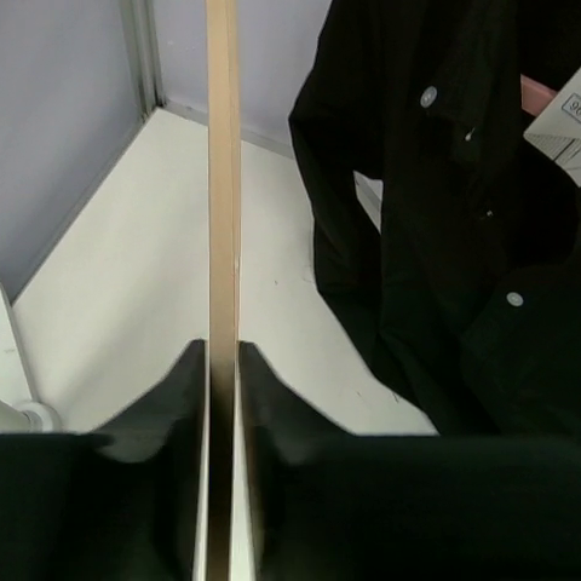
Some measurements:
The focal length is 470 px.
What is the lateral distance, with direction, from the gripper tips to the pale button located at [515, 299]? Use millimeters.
My estimate is 216 millimeters right.

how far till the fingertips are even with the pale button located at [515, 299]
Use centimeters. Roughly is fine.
Still 15 centimeters.

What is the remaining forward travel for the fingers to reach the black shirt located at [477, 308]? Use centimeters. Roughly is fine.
Roughly 17 centimeters ahead of the tips.

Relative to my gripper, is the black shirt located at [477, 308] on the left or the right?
It's right for the black shirt located at [477, 308].

